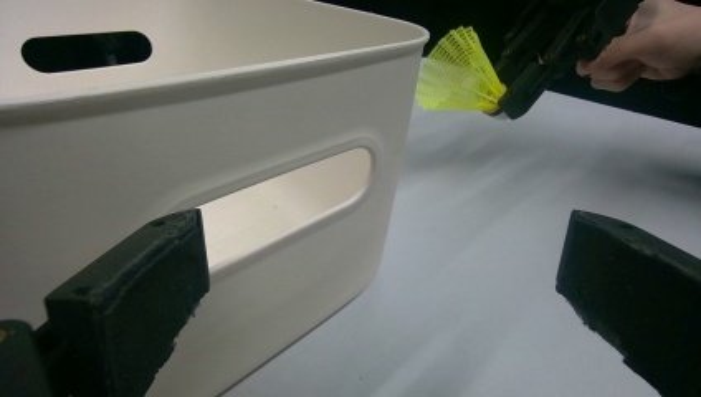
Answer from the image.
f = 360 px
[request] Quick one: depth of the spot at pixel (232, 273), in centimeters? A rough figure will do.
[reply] 13
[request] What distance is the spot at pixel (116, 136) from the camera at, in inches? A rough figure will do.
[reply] 3
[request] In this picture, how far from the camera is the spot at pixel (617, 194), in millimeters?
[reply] 338
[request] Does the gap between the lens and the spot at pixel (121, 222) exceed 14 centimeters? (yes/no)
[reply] no
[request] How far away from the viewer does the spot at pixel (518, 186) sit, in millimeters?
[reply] 340
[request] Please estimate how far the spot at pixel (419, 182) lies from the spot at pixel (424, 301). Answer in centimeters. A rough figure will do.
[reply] 14
